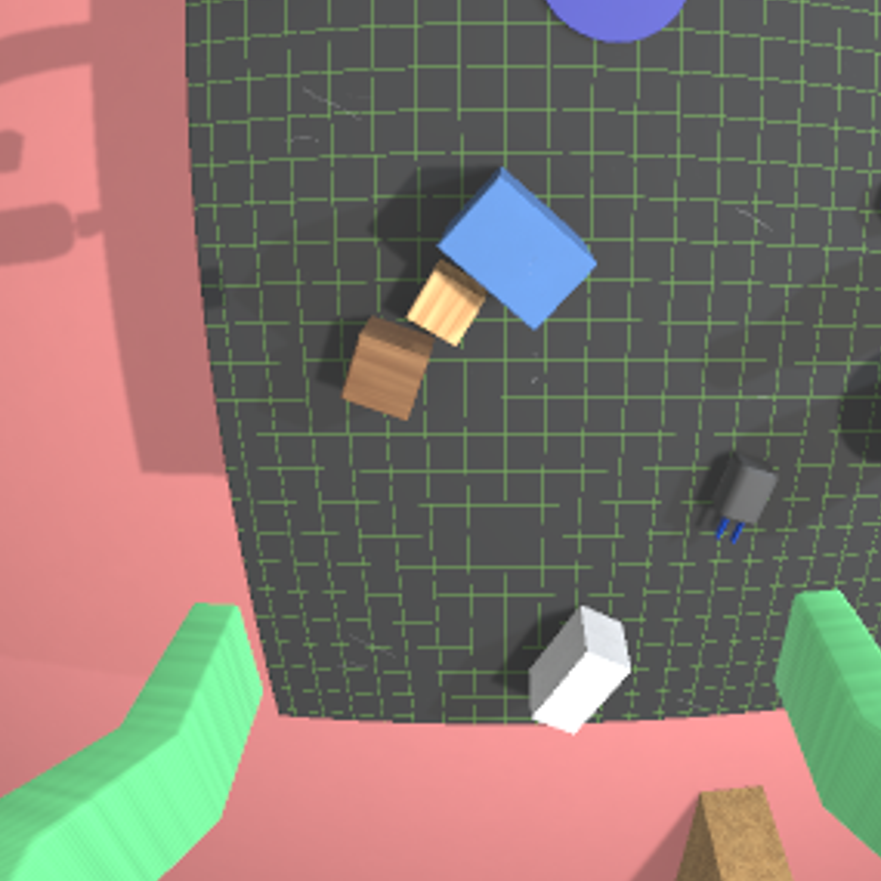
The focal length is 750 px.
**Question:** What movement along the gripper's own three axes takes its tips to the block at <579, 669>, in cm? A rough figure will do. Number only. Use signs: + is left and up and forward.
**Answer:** (-5, -29, 29)

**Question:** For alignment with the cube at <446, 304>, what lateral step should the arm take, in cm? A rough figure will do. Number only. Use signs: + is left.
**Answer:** 4

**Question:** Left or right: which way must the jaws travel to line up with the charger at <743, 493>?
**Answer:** right

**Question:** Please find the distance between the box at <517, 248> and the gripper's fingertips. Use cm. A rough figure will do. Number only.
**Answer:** 27

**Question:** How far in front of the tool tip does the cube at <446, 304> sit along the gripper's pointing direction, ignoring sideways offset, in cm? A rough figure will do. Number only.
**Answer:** 32

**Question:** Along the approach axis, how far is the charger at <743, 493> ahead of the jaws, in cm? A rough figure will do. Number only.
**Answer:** 32

